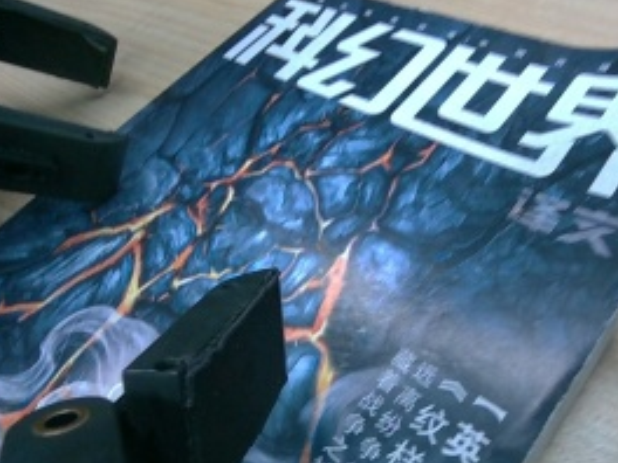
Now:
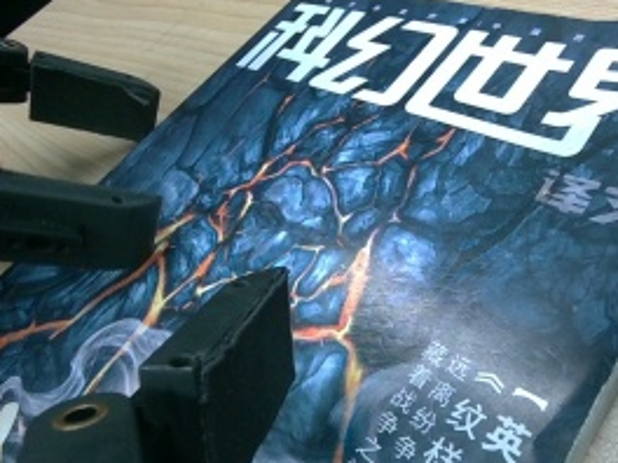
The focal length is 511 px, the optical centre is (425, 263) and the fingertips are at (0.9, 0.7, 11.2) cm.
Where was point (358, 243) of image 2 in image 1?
[337, 248]
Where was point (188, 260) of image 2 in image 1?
[165, 251]
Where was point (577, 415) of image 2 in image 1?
[532, 426]
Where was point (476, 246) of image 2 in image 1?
[449, 259]
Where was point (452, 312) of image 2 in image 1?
[423, 321]
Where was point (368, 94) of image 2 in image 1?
[355, 101]
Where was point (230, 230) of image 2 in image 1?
[210, 224]
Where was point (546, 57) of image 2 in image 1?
[528, 79]
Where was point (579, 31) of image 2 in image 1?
[561, 56]
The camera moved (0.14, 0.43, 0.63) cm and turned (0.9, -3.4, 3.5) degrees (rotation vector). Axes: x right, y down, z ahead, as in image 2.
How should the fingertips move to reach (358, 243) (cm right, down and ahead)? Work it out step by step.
Match in image 1: (337, 248)
Lens distortion: small
Corrected for the turn = (337, 248) rotated by (-0.9, 3.4, -3.5) degrees = (367, 261)
Shift in y = 261 - 243 = 18 px
Pixels from centre = 261 - 263 = -2 px
Depth = (focal length × move down - pixels from centre × move ahead) / shift = (511 × 0.43 - (-2) × 0.63) / 18 = (219.73 - (-1.26)) / 18 = 220.99 / 18 = 12.3 cm
Right of the camera = (x - centre x) × depth / focal length = (358 - 425) × 12.3 / 511 = -1.6 cm
Down from the camera = (y - centre y) × depth / focal length = (243 - 263) × 12.3 / 511 = -0.5 cm
From the fingertips = (right, down, depth) - fingertips = (-1.6, -0.5, 12.3) - (0.9, 0.7, 11.2) = (-2.5, -1.2, 1.1) cm
Is that point where the fingertips would close? maybe
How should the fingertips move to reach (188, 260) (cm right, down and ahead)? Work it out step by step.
Match in image 1: (165, 251)
Lens distortion: small
Corrected for the turn = (165, 251) rotated by (-0.9, 3.4, -3.5) degrees = (202, 274)
Shift in x = 202 - 188 = 14 px
Pixels from centre = 202 - 425 = -223 px
Depth = (focal length × move right - pixels from centre × move ahead) / shift = (511 × 0.14 - (-223) × 0.63) / 14 = (71.54 - (-140.49)) / 14 = 212.03 / 14 = 15.1 cm
Right of the camera = (x - centre x) × depth / focal length = (188 - 425) × 15.1 / 511 = -7.0 cm
Down from the camera = (y - centre y) × depth / focal length = (260 - 263) × 15.1 / 511 = -0.1 cm
From the fingertips = (right, down, depth) - fingertips = (-7.0, -0.1, 15.1) - (0.9, 0.7, 11.2) = (-7.9, -0.8, 3.9) cm
Is that point where the fingertips would close? no
